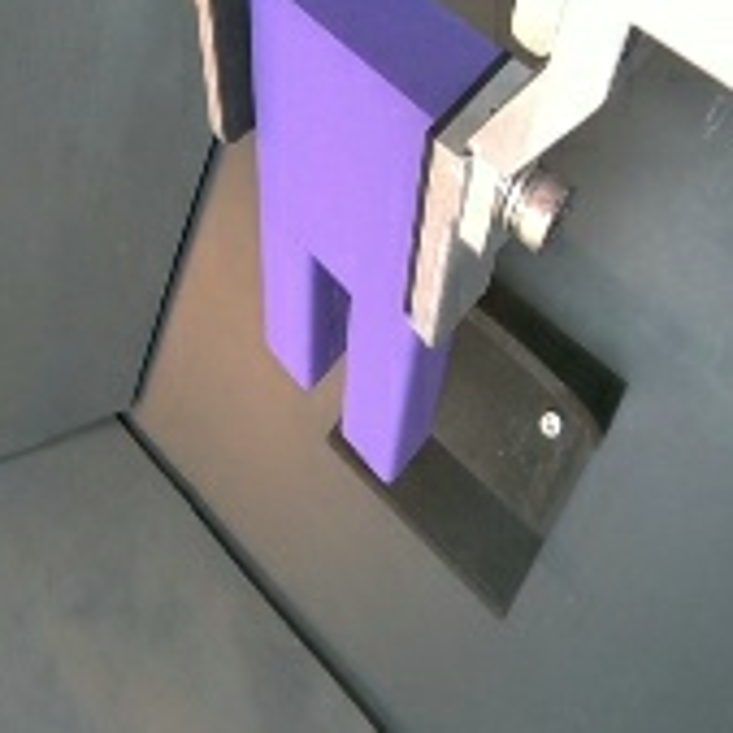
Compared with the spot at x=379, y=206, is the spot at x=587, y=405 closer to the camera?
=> nope
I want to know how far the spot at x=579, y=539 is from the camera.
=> ~37.5 cm
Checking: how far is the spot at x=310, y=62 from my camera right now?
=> ~12.7 cm
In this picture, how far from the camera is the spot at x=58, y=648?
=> ~45.5 cm
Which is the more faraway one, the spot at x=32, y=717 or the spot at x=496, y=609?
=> the spot at x=32, y=717
